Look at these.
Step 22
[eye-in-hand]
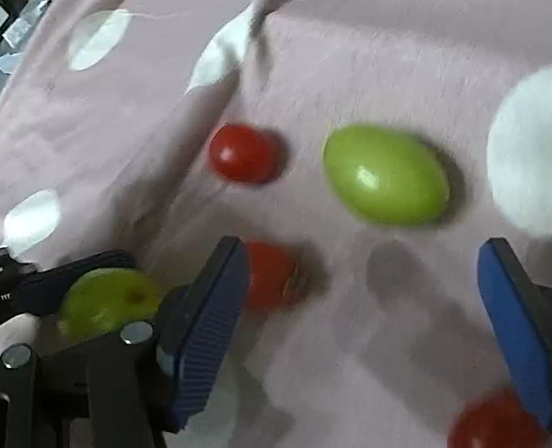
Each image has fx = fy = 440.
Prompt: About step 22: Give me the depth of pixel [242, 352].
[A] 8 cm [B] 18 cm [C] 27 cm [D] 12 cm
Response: [B] 18 cm

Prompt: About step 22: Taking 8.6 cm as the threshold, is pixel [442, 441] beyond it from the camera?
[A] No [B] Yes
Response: [B] Yes

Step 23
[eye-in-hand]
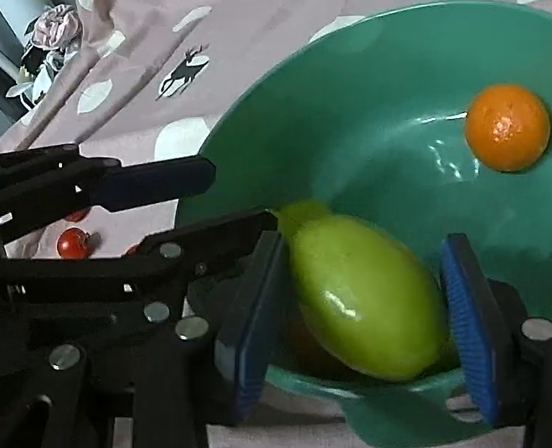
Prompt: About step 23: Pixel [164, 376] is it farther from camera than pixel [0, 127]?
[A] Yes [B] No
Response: [B] No

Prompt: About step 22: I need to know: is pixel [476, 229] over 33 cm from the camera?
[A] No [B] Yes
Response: [A] No

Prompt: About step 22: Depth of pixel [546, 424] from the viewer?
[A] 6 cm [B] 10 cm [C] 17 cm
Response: [A] 6 cm

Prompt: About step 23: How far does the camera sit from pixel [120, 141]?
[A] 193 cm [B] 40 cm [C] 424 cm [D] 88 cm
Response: [B] 40 cm

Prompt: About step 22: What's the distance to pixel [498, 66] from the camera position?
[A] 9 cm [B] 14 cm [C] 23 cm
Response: [B] 14 cm

